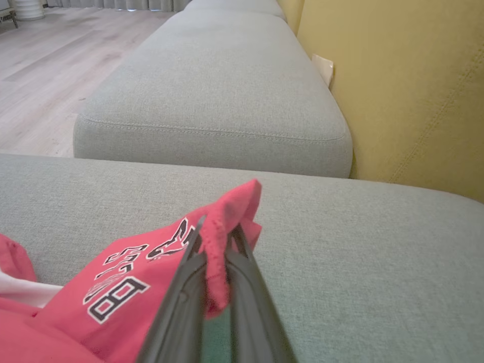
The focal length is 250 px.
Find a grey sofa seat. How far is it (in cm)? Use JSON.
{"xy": [213, 100], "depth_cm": 47.5}
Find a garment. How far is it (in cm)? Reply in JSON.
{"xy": [81, 319], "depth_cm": 10.4}
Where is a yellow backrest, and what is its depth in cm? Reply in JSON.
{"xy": [435, 58], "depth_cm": 32.9}
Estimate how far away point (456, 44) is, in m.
0.301
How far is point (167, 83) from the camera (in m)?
0.503
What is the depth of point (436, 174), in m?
0.385
